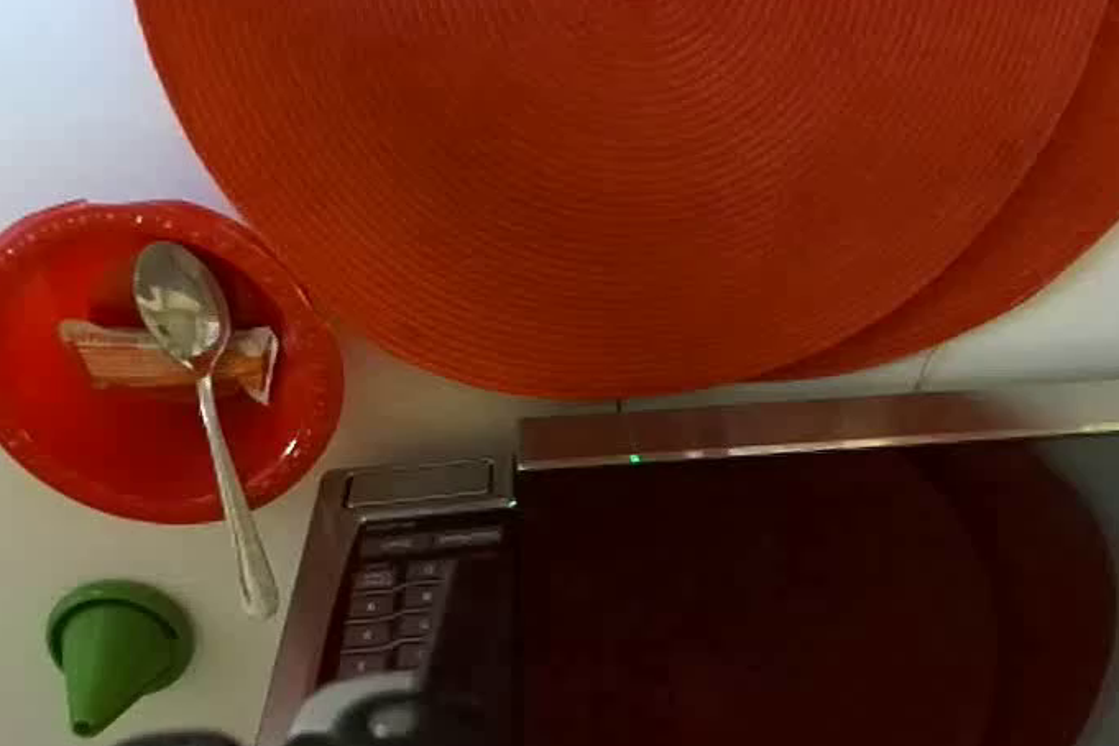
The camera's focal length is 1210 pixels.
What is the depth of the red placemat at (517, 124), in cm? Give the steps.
Real size ≈ 35.6 cm
Edge pixels: (183, 124), (1054, 124)
Apparent size = 1054 - 183 = 871 px
Distance = focal length × real size / apparent size = 1210 × 35.6 / 871 = 49.5 cm
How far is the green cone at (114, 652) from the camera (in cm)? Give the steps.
Real size ≈ 6.1 cm
Edge pixels: (73, 592), (143, 694)
Apparent size = √((143 - 73)² + (694 - 592)²) = 124 px
Distance = focal length × real size / apparent size = 1210 × 6.1 / 124 = 59.5 cm
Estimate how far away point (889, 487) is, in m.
0.523
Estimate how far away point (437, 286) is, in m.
0.520
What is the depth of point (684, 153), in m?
0.506
